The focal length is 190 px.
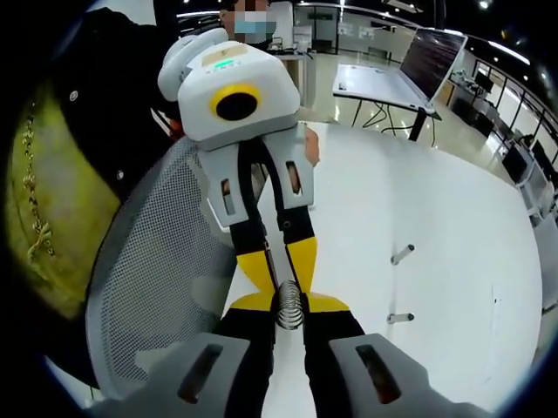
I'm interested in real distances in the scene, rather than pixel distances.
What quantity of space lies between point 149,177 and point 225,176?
15.2 cm

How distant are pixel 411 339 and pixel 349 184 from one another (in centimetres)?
31.8

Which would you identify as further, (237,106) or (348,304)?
(348,304)

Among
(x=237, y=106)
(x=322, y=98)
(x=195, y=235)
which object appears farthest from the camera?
(x=322, y=98)

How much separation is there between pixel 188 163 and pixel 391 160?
0.440m

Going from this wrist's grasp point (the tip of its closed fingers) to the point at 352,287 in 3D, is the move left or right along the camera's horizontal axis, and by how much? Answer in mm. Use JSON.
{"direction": "right", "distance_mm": 96}

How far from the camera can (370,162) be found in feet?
1.293

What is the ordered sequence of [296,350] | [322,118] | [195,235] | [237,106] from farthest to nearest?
[322,118] > [195,235] > [296,350] > [237,106]

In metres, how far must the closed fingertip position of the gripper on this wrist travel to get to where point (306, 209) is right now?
0.065

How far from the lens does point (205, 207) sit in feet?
0.893

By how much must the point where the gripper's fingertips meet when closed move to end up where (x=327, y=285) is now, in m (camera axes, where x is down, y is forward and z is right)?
(0.047, 0.130, 0.057)

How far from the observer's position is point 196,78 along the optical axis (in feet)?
0.208

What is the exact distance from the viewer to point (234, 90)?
0.233 ft

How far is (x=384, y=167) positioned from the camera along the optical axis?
0.383m

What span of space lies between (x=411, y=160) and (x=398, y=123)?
206.0 centimetres

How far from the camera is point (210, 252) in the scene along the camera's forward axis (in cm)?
28.3

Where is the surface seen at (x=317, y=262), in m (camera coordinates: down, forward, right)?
(0.078, 0.276, 0.049)

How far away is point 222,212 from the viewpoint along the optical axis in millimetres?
125

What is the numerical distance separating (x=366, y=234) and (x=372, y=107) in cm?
248.4

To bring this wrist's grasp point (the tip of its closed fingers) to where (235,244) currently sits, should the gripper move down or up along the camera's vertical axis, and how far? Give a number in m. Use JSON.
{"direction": "up", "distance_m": 0.039}

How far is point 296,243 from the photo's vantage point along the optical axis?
0.124m

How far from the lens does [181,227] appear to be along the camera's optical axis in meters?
0.238

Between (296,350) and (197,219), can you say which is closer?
(296,350)

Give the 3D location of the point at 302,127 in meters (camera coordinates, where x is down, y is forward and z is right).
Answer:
(-0.063, 0.126, 0.012)

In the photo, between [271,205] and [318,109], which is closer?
[271,205]

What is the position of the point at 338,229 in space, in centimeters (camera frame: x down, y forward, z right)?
(2.9, 30.6, 9.0)

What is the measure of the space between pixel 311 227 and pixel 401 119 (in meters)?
2.660
